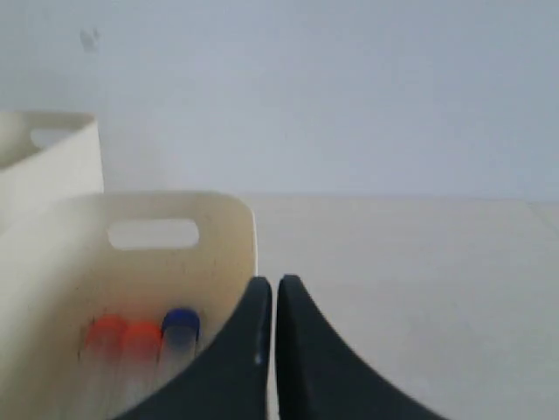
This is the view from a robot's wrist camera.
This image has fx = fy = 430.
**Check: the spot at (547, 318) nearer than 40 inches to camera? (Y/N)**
Y.

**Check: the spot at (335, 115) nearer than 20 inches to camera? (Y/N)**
N.

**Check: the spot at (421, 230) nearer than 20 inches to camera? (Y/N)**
N.

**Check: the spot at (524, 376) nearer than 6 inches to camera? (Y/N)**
N.

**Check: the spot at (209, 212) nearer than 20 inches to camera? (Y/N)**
Y.

